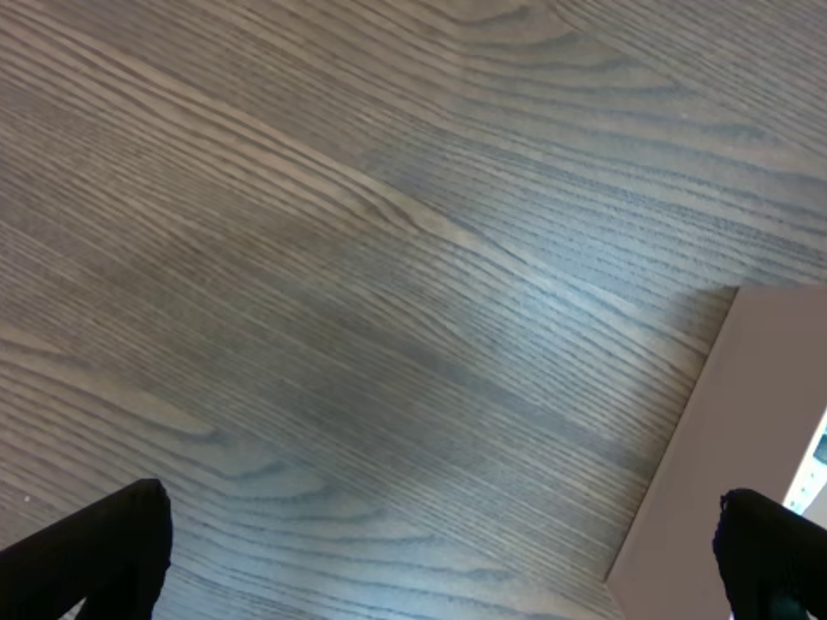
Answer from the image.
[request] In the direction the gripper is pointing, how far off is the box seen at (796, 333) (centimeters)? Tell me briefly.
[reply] 14.8 cm from the fingertips.
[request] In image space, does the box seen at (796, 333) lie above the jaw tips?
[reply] Yes.
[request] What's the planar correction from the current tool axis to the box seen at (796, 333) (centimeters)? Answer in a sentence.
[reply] Shift 15.5 cm to the right and 4.5 cm down.
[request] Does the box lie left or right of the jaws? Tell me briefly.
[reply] Looks like right.
